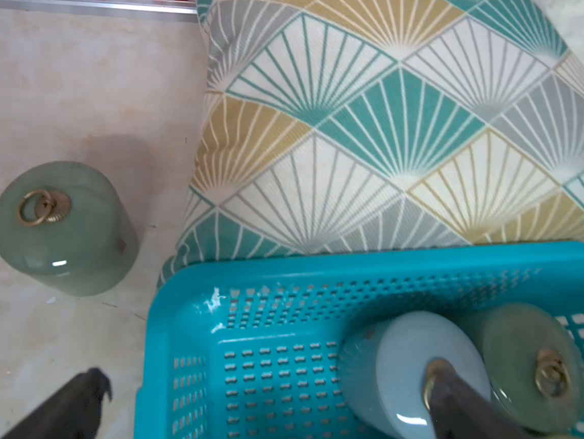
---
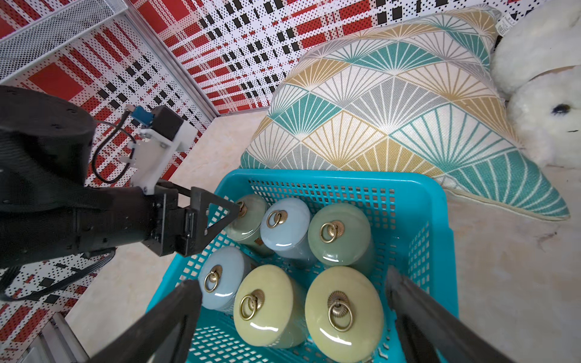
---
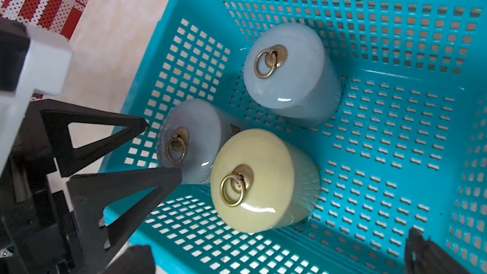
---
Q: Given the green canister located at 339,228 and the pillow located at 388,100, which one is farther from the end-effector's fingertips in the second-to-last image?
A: pillow
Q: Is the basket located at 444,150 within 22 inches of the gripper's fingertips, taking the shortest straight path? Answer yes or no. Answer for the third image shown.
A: yes
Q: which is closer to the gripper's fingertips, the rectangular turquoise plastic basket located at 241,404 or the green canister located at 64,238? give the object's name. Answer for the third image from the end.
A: green canister
